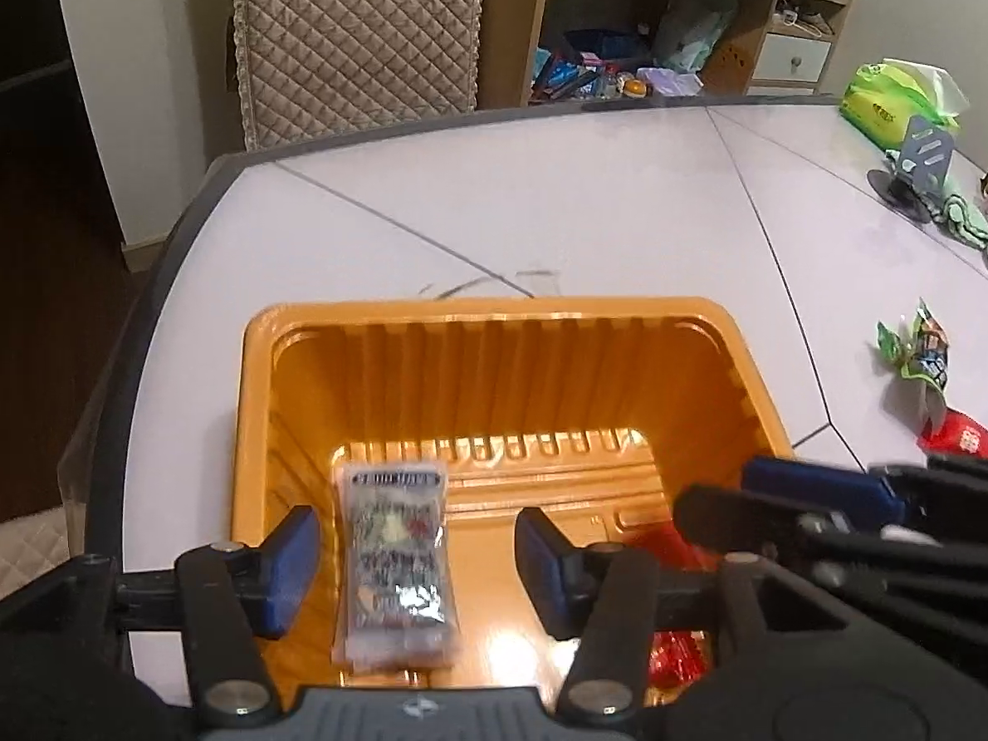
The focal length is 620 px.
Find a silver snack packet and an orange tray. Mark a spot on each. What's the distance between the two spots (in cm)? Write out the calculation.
Silver snack packet: pixel (398, 566), depth ~ 22.7 cm
Orange tray: pixel (726, 375), depth ~ 25.0 cm
Difference across the image ~ 16.1 cm
Depth difference = 25.0 - 22.7 = 2.3 cm
Total distance = sqrt(difference across the image**2 + depth difference**2) = sqrt(16.1**2 + 2.3**2) = 16.3 cm
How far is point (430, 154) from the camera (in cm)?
44.6
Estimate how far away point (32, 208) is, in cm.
156.1
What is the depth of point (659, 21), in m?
1.238
